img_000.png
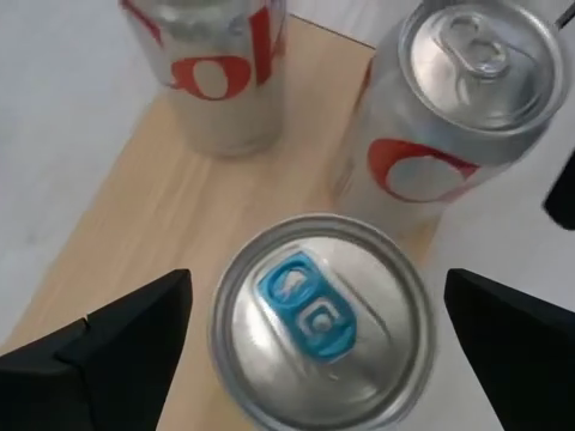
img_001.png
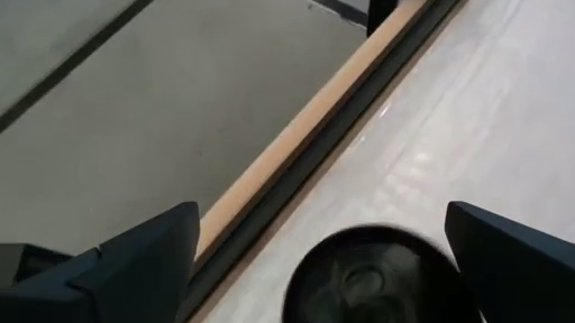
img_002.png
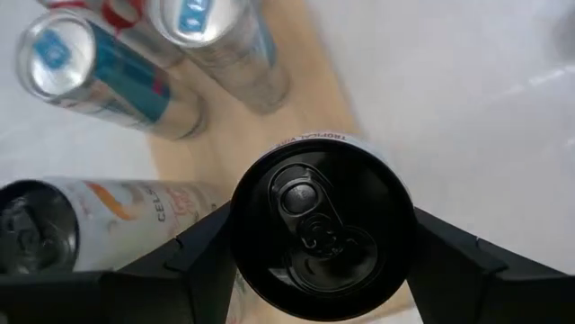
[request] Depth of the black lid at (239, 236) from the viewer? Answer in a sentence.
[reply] Measured from the camera, the black lid at (239, 236) is 0.093 meters away.
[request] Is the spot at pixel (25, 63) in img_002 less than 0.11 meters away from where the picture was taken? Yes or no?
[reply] No
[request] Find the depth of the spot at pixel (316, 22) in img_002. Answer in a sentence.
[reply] Looking through the camera, the spot at pixel (316, 22) in img_002 is about 0.320 meters away.
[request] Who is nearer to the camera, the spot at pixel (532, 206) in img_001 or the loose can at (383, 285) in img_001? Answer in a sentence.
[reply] Depth-wise, of the spot at pixel (532, 206) in img_001 and the loose can at (383, 285) in img_001, the nearer is the loose can at (383, 285) in img_001.
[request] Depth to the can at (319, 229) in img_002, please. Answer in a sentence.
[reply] By my estimate, the can at (319, 229) in img_002 is 0.089 meters from the camera.
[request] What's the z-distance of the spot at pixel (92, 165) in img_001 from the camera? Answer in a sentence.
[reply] The photo places the spot at pixel (92, 165) in img_001 at a depth of 1.155 meters.
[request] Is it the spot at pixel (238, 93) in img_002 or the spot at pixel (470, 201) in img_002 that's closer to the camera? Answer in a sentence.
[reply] The nearer to the camera, of the spot at pixel (238, 93) in img_002 and the spot at pixel (470, 201) in img_002, is the spot at pixel (238, 93) in img_002.
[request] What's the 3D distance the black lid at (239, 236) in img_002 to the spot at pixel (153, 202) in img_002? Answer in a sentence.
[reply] A straight line from the black lid at (239, 236) in img_002 to the spot at pixel (153, 202) in img_002 would be 0.105 meters long.
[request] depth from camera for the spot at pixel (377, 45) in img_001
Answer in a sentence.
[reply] The depth of the spot at pixel (377, 45) in img_001 is 0.307 meters.
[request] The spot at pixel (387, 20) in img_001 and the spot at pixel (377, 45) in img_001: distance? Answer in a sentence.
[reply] Measured in 3D, the distance from the spot at pixel (387, 20) in img_001 to the spot at pixel (377, 45) in img_001 is 0.032 meters.
